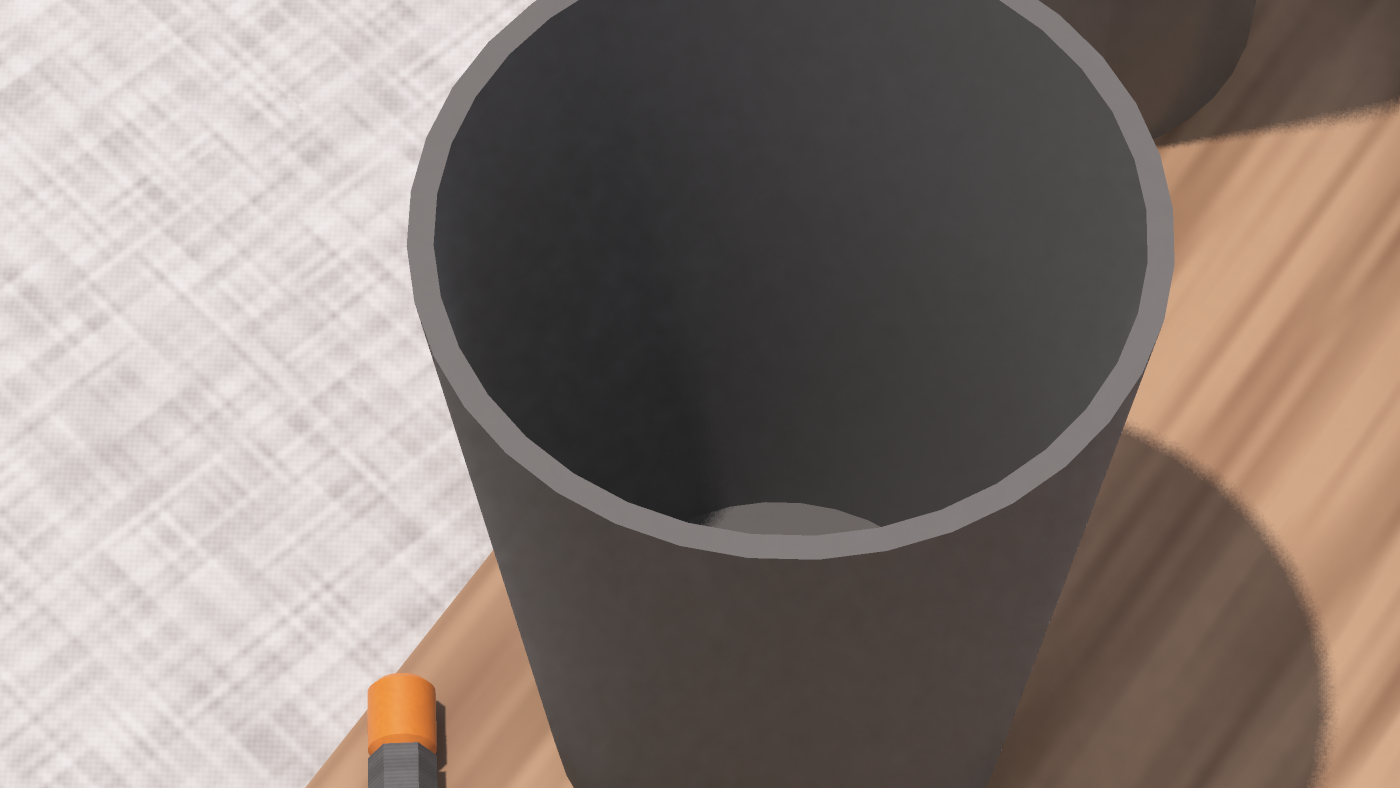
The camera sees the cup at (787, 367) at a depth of 24.4 inches.
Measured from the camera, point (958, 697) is 22.3 inches away.
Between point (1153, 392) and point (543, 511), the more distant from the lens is point (1153, 392).
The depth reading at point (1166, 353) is 25.9 inches.
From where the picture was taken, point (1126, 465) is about 25.5 inches away.
